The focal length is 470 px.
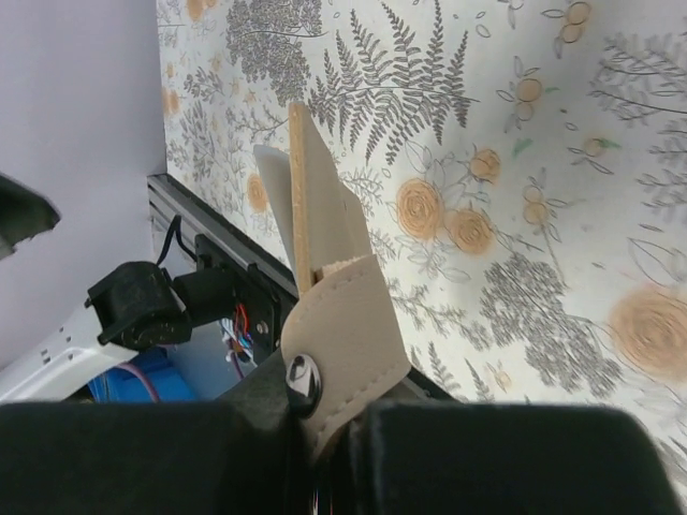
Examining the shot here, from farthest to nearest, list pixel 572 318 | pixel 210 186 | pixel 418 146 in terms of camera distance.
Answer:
pixel 210 186, pixel 418 146, pixel 572 318

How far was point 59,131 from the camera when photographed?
0.64m

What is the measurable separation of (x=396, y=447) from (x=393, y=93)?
292 mm

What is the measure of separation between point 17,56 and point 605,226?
68.5 cm

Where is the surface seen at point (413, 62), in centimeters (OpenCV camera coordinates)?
(4.2, -11.7, 28.1)

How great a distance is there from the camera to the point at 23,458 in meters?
0.03

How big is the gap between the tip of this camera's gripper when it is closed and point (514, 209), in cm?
14.7

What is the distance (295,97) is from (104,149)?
442 millimetres

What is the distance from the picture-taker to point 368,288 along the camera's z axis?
0.10m

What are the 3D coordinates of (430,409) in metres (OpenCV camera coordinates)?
(0.006, 0.011, 0.034)

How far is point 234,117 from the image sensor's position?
1.541ft

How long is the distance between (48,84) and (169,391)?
512mm

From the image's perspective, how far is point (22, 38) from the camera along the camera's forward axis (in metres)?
0.57

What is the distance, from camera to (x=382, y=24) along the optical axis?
0.29 m

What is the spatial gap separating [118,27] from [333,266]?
2.255ft

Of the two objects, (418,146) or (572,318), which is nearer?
(572,318)

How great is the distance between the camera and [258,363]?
1.767 feet

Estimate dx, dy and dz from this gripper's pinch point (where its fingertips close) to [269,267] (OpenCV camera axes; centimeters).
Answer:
(-7.1, -0.9, 33.3)

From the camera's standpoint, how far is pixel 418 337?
1.080 feet

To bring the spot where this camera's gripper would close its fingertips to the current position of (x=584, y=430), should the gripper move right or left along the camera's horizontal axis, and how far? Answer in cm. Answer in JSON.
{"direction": "right", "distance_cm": 2.3}

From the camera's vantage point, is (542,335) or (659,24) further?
(542,335)

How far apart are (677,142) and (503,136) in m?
0.08

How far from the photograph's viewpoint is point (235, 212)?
514 millimetres

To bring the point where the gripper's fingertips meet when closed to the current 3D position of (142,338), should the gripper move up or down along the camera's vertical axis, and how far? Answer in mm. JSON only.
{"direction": "down", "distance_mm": 61}

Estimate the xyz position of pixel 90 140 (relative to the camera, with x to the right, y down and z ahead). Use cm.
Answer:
(-37.1, -17.2, 66.5)

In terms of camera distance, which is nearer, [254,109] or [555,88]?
[555,88]

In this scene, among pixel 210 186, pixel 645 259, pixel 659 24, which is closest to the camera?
pixel 659 24
